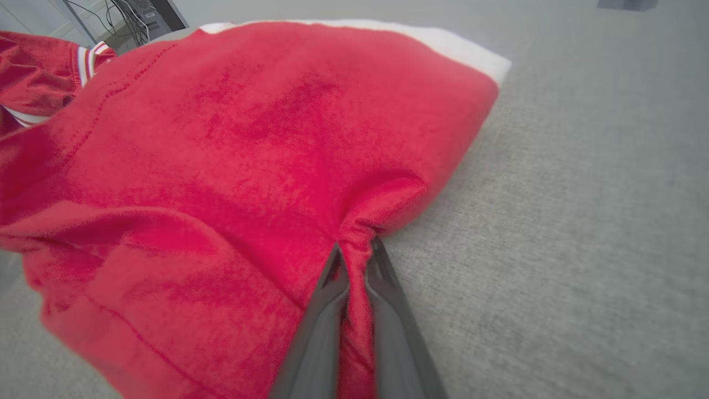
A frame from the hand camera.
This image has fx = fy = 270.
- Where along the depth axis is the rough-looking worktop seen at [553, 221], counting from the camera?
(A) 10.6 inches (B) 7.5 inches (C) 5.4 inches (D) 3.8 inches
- (D) 3.8 inches
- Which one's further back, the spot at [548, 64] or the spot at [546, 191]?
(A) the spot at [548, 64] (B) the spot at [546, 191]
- (A) the spot at [548, 64]
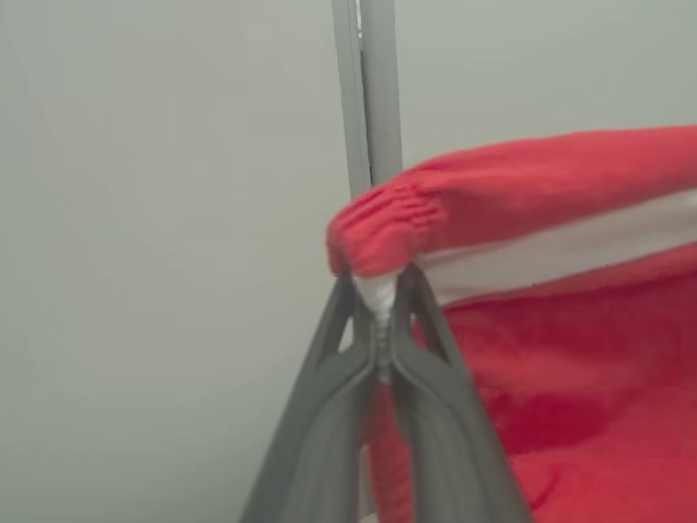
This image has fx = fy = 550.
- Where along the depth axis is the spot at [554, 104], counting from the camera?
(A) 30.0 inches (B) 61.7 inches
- (A) 30.0 inches
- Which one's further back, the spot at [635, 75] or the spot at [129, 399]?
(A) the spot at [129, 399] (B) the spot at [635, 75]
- (B) the spot at [635, 75]
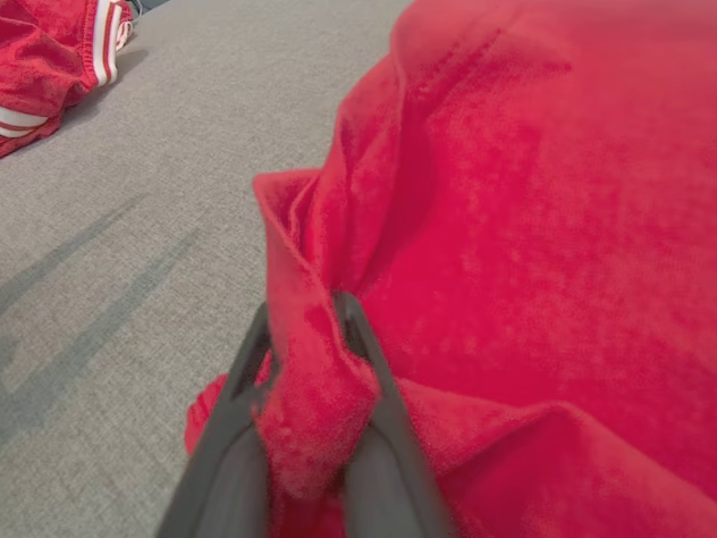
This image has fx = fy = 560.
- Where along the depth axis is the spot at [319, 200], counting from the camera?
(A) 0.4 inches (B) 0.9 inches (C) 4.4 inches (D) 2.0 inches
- (C) 4.4 inches
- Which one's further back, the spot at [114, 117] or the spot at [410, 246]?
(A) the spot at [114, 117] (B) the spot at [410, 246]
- (A) the spot at [114, 117]
